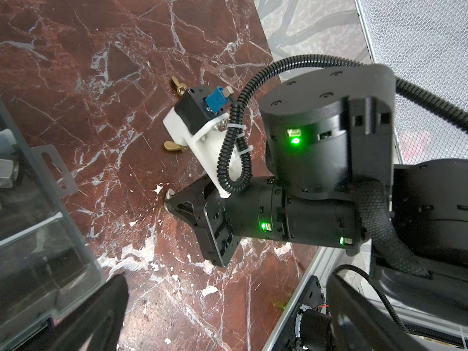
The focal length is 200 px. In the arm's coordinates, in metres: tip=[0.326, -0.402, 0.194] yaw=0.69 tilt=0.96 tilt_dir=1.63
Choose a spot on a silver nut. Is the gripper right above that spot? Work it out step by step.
Silver nut: pixel (5, 168)
Spot straight below the gripper: (125, 255)
Gap right in the image ≈ -0.105 m
Gap up in the image ≈ 0.071 m
Image right, in the arm's axes = (cos(yaw), sin(yaw)) = (cos(0.69), sin(0.69)) = (0.771, 0.637)
Image up, in the arm's axes = (-sin(yaw), cos(yaw)) = (-0.637, 0.771)
Move = gap right × image right + gap up × image up = -0.105 × (0.771, 0.637) + 0.071 × (-0.637, 0.771) = (-0.126, -0.012) m
New position = tip + move = (0.326, -0.402) + (-0.126, -0.012) = (0.200, -0.414) m
Length of the move = √((-0.126)² + (-0.012)²) = 0.127 m
Lined up (within 0.02 m)? 0.127 ≥ 0.02, so no
